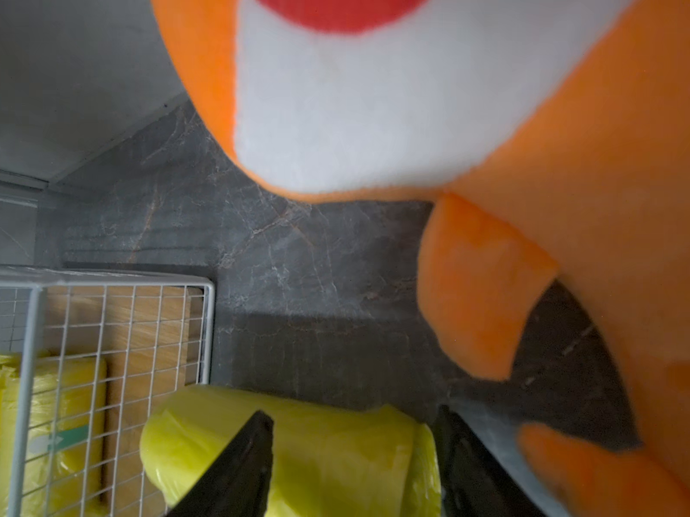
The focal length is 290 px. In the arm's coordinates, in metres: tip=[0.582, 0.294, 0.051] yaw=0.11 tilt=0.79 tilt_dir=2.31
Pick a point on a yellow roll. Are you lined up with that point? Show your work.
Yellow roll: at (349, 460)
Going straight down, the gripper lands at: (361, 424)
Offset right in the image ≈ 0.000 m
Offset up in the image ≈ -0.008 m
Image right, in the arm's axes = (cos(yaw), sin(yaw)) = (cos(0.11), sin(0.11)) = (0.994, 0.110)
Image up, in the arm's axes = (-sin(yaw), cos(yaw)) = (-0.110, 0.994)
Move = offset right × image right + offset up × image up = 0.000 × (0.994, 0.110) + (-0.008) × (-0.110, 0.994) = (0.001, -0.008) m
Target = tip + move = (0.582, 0.294) + (0.001, -0.008) = (0.583, 0.286) m
Length of the move = √(0.001² + (-0.008)²) = 0.008 m
Lined up (within 0.02 m)? 0.008 < 0.02, so yes
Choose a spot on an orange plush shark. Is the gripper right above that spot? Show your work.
Orange plush shark: at (585, 126)
Going straight down, the gripper lands at: (361, 424)
Offset right in the image ≈ 0.059 m
Offset up in the image ≈ 0.062 m
Image right, in the arm's axes = (cos(yaw), sin(yaw)) = (cos(0.11), sin(0.11)) = (0.994, 0.110)
Image up, in the arm's axes = (-sin(yaw), cos(yaw)) = (-0.110, 0.994)
Move = offset right × image right + offset up × image up = 0.059 × (0.994, 0.110) + 0.062 × (-0.110, 0.994) = (0.052, 0.068) m
Target = tip + move = (0.582, 0.294) + (0.052, 0.068) = (0.634, 0.362) m
Length of the move = √(0.052² + 0.068²) = 0.086 m
Lined up (within 0.02 m)? 0.086 ≥ 0.02, so no
